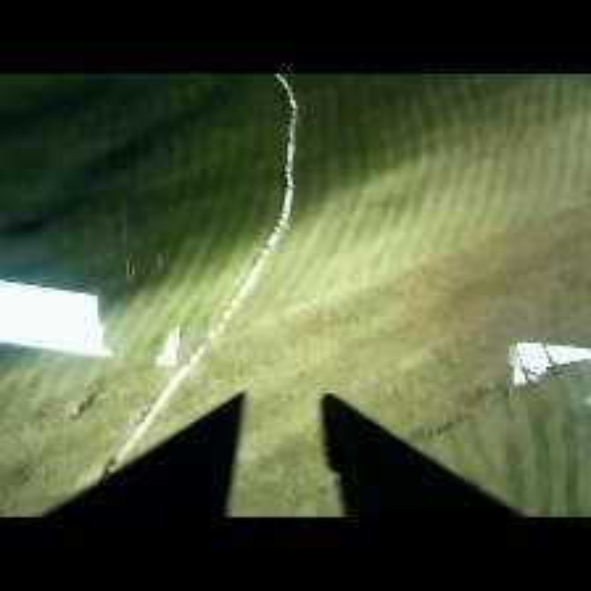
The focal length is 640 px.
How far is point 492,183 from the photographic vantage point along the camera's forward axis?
33.1cm

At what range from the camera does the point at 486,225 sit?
0.331 m

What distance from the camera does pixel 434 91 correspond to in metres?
0.327
